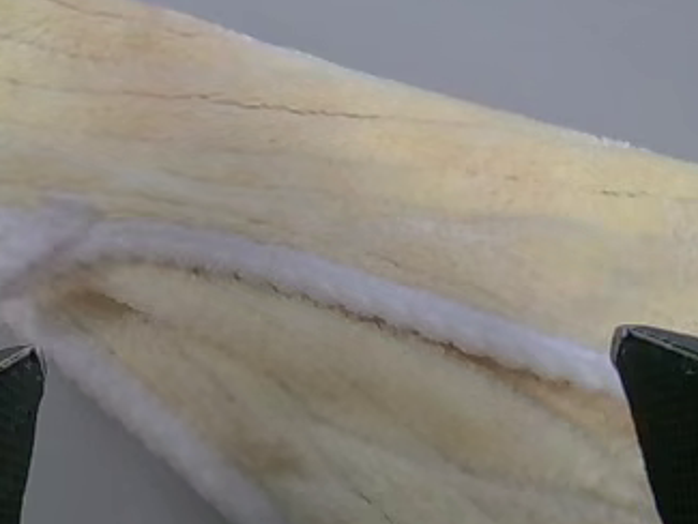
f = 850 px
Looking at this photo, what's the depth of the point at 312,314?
about 168 mm
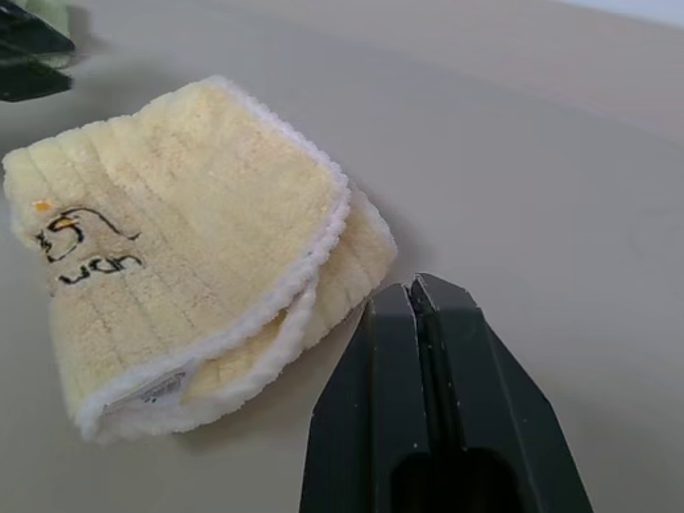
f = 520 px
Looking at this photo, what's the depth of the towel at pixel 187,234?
about 202 mm
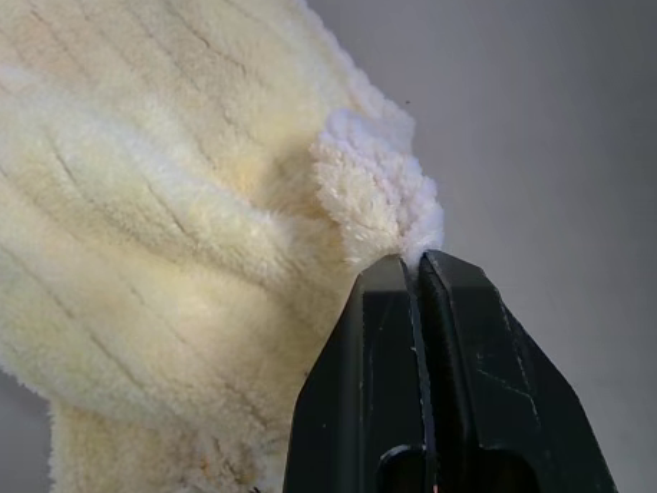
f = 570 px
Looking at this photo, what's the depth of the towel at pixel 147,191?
about 113 mm
